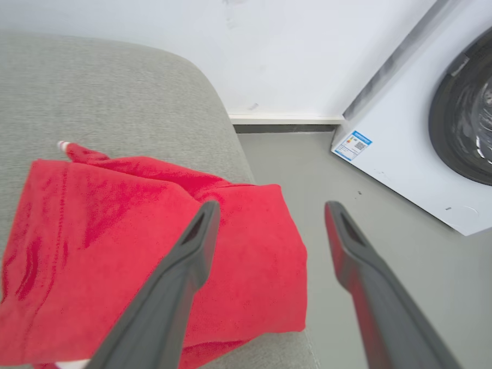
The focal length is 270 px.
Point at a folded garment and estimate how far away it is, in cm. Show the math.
Location: (138, 256)
Edge pixels: (4, 254), (305, 318)
Apparent span = √((305 - 4)² + (318 - 254)²) = 308 px
Physical span ≈ 21.2 cm
Distance from the camera = focal length · physical span / apparent span = 270 · 21.2 / 308 = 18.6 cm
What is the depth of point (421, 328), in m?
0.060
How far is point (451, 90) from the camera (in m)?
0.656
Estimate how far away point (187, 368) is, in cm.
18.1
